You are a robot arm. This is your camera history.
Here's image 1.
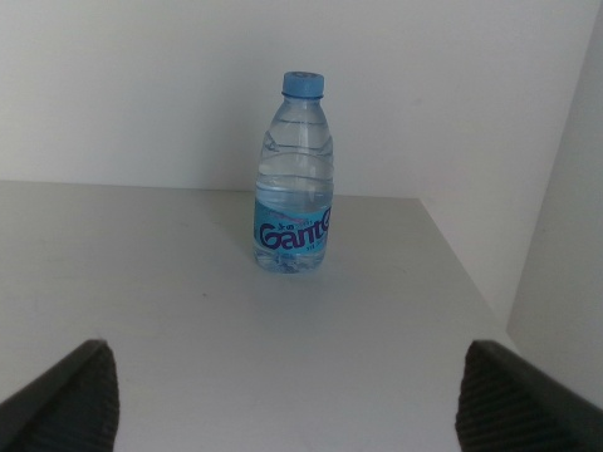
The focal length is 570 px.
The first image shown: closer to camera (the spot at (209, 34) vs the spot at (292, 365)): spot at (292, 365)
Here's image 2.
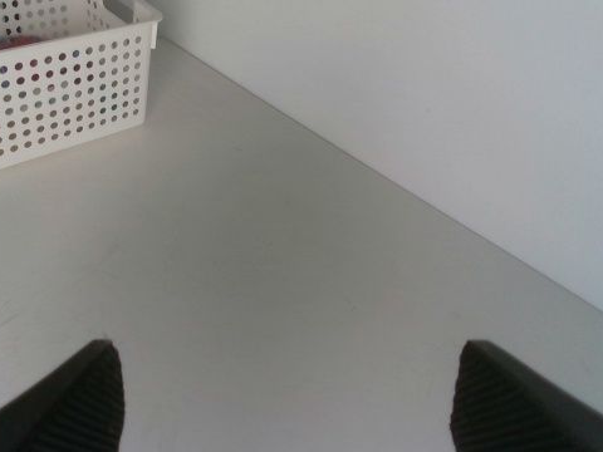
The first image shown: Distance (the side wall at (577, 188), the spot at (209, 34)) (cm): 43.4
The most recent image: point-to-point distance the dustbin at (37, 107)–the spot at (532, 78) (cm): 49.9
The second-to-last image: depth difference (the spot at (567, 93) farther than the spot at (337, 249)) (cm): 9.4
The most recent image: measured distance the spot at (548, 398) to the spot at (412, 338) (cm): 48.8
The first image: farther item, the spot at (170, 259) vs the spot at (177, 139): spot at (177, 139)
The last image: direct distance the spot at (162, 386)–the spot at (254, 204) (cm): 26.2
